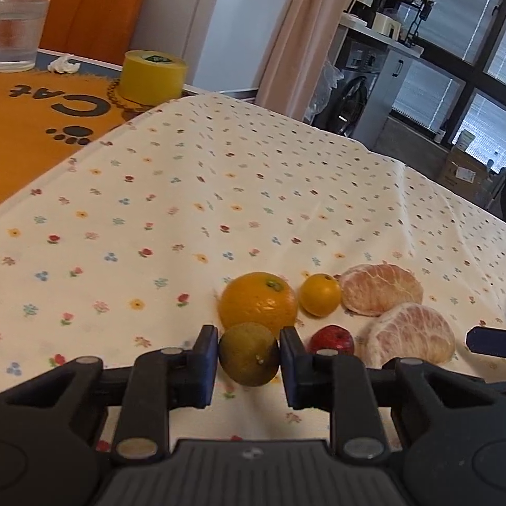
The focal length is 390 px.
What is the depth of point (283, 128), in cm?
47.9
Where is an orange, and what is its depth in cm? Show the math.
Position in the image: (261, 298)
Edges: (221, 297), (297, 309)
Apparent size = sqrt((297 - 221)^2 + (309 - 297)^2) = 77 px
Physical size: about 3.8 cm
Depth = focal length * physical size / apparent size = 390 * 3.8 / 77 = 19.2 cm
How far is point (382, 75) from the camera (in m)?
1.990
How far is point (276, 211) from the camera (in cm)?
30.5
